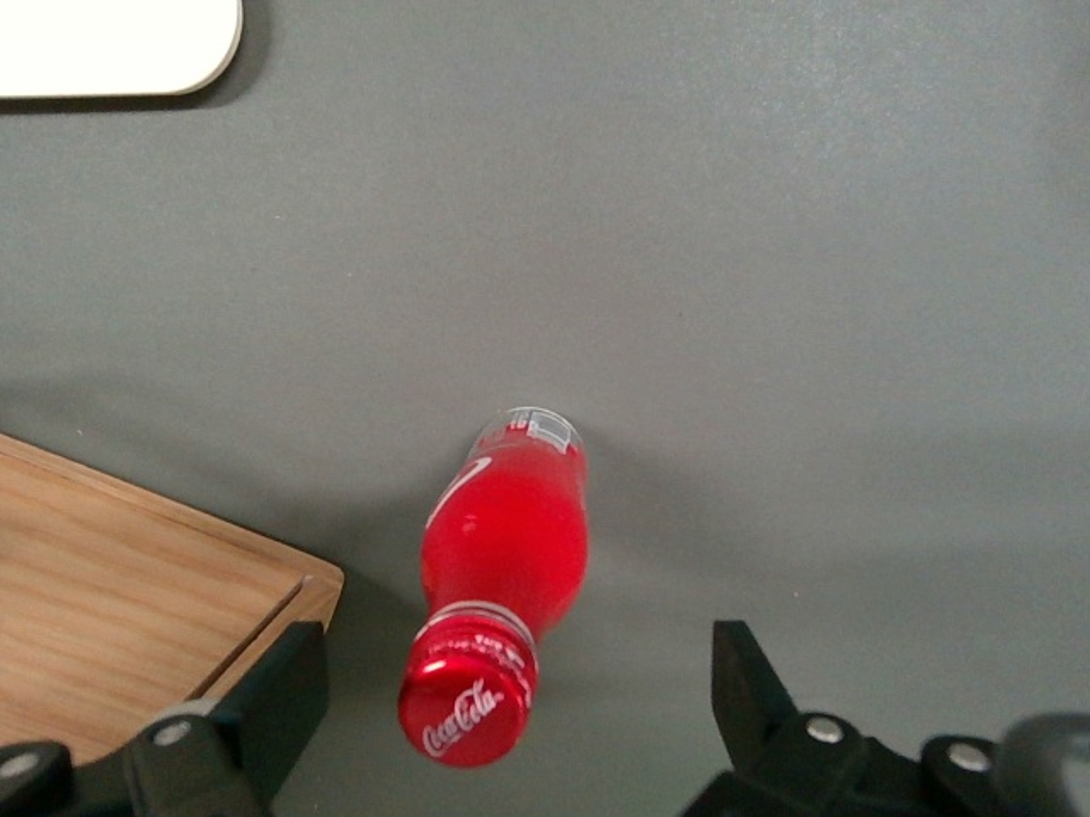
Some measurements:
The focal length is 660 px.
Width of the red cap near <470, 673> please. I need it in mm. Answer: It measures about 26 mm.
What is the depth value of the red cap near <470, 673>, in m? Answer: Roughly 0.129 m from the viewpoint.
